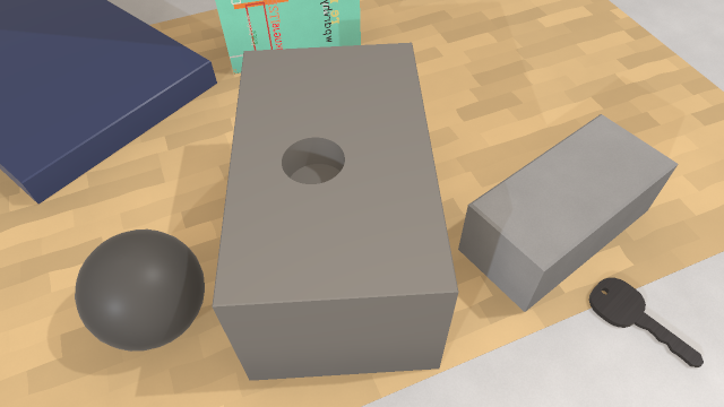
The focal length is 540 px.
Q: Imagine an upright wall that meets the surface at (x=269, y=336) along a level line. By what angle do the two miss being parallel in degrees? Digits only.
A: 0
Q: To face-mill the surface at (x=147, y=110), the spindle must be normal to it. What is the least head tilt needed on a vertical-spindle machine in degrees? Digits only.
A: 89
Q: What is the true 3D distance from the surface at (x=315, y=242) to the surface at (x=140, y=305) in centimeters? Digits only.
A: 8.2
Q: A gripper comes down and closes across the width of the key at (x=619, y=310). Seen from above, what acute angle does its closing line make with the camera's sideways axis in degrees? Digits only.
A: 41
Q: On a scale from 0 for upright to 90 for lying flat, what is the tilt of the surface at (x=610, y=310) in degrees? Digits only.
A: 89
